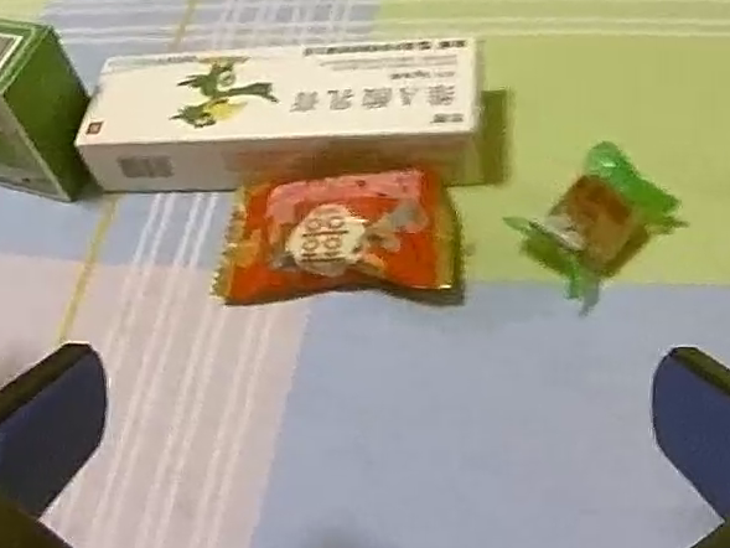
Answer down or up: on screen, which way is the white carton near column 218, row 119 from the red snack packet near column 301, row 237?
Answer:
Up
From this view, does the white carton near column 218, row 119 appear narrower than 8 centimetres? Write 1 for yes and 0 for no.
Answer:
1
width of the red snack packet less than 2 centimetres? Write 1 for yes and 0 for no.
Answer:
0
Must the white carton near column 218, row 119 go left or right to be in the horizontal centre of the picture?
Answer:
Right
